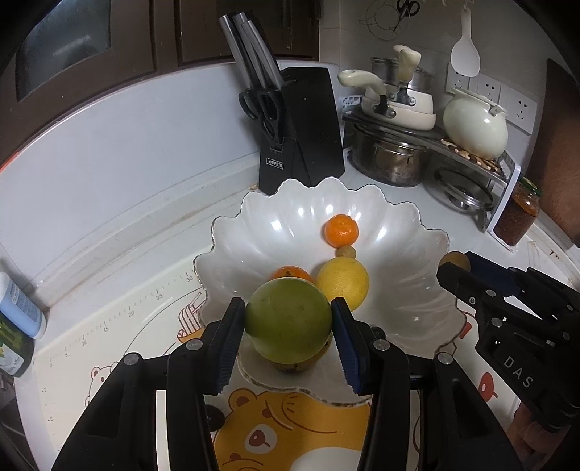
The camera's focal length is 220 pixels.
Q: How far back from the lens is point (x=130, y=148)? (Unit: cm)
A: 24.7 centimetres
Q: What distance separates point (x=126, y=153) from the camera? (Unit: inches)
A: 9.7 inches
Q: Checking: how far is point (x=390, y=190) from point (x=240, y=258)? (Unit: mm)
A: 352 millimetres
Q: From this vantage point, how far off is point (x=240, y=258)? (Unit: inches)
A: 10.4 inches
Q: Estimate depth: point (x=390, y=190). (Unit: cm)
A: 43.4 centimetres
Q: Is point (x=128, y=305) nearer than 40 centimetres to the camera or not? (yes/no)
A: yes
